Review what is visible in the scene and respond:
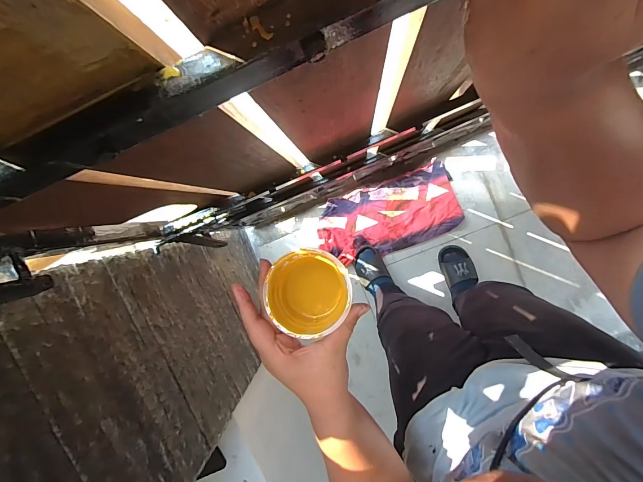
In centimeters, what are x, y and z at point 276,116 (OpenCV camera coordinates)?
(-5.1, -14.3, 38.4)

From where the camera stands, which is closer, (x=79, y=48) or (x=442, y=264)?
(x=79, y=48)

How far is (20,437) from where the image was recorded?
39.6 centimetres

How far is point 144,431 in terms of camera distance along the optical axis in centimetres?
56.0

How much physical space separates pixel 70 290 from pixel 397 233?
105.8cm

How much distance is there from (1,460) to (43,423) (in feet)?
0.177

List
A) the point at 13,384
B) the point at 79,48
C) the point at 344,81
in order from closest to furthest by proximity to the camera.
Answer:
the point at 79,48 → the point at 344,81 → the point at 13,384

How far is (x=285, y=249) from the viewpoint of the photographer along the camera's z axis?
4.496 ft

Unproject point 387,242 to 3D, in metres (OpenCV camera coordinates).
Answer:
(0.268, 0.010, 1.322)

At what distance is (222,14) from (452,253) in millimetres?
1224

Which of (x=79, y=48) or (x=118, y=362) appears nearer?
(x=79, y=48)

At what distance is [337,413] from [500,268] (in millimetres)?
1200

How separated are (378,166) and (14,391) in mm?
1064

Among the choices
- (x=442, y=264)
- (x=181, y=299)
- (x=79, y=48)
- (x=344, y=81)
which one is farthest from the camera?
(x=442, y=264)

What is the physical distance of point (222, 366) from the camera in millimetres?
848

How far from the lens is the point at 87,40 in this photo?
17.6cm

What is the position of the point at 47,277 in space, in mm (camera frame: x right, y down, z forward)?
(-360, 49, 440)

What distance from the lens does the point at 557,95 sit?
14.9cm

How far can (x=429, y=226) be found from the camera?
128.8 cm

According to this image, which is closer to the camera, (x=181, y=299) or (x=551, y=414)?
(x=551, y=414)

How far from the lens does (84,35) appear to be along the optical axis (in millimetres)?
172

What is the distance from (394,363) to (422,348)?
0.074 meters

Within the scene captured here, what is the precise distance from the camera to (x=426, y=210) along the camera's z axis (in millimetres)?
1289
